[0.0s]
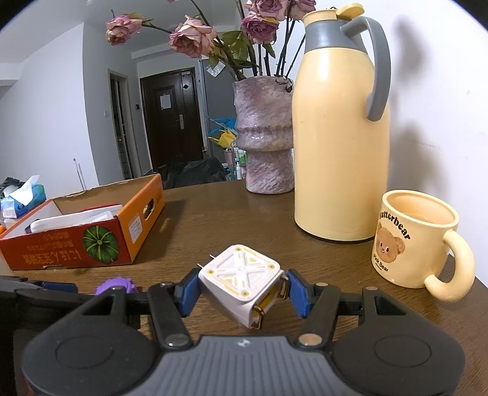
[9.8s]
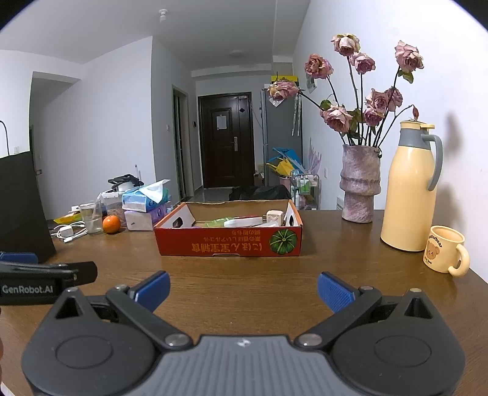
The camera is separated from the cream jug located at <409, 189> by 41.3 centimeters.
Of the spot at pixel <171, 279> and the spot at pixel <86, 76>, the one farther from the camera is the spot at pixel <86, 76>.
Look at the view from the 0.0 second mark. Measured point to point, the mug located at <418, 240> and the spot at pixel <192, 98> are 474.5 centimeters apart.
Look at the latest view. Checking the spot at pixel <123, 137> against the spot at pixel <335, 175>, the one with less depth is the spot at pixel <335, 175>.
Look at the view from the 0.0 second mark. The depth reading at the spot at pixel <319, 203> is 27.6 centimeters.
